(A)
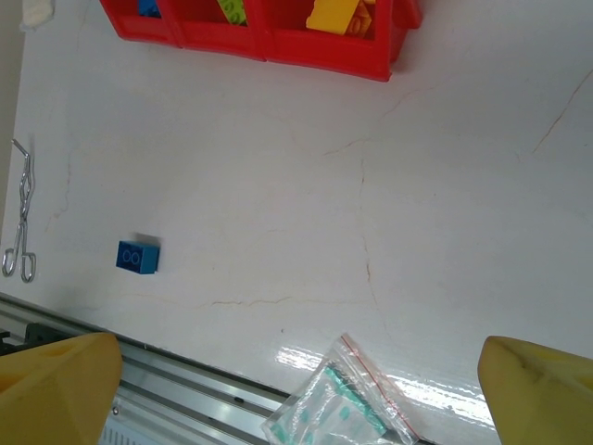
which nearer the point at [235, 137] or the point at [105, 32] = The point at [235, 137]
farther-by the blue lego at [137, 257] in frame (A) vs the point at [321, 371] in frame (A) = 4 inches
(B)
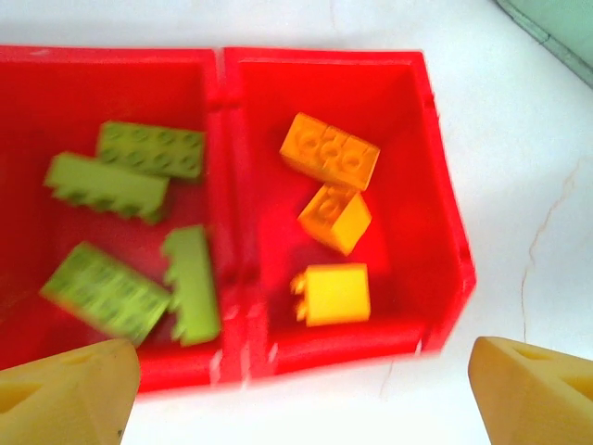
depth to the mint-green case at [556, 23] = 12 inches
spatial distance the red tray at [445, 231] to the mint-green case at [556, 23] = 10 inches
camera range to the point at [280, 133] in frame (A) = 14 inches
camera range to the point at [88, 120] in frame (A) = 21 inches
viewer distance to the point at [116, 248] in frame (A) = 18 inches
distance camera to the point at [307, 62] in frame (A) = 12 inches
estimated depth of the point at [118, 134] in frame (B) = 9 inches
